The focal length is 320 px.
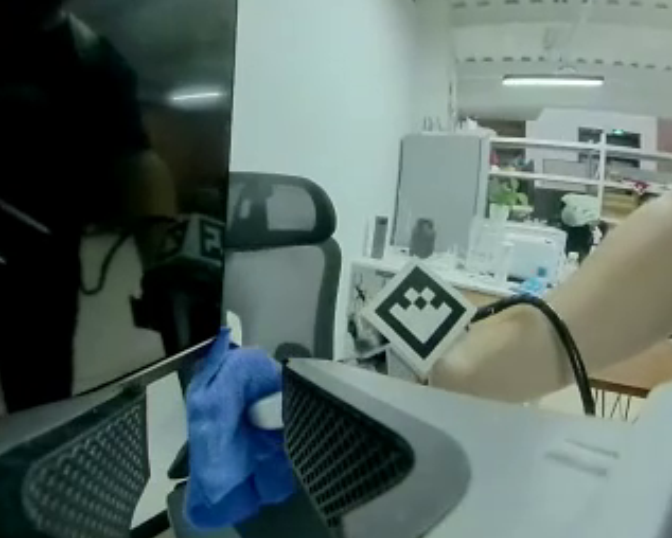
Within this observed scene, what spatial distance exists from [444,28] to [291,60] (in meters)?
2.273

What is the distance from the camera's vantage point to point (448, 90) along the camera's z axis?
2.444 meters

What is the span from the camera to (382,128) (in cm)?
168.8

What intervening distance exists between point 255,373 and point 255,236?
0.405 meters

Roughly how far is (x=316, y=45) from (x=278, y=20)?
0.236 meters

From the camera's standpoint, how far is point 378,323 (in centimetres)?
25.7

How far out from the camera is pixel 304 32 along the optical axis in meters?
0.902

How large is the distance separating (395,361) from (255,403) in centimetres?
11.7

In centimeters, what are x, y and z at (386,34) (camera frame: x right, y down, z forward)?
(38.6, -130.6, 163.1)

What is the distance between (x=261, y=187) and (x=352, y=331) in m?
1.140

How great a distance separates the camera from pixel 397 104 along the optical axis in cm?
190.0

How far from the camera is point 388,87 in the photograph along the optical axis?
1.718 metres

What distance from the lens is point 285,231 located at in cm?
69.3

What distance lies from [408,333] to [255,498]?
0.188 meters

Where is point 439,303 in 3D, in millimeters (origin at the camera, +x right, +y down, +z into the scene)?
(81, 27, 263)

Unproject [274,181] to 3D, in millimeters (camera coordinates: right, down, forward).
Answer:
(-127, -192, 676)

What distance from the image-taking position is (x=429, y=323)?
0.259 m

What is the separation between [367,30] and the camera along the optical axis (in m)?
1.377
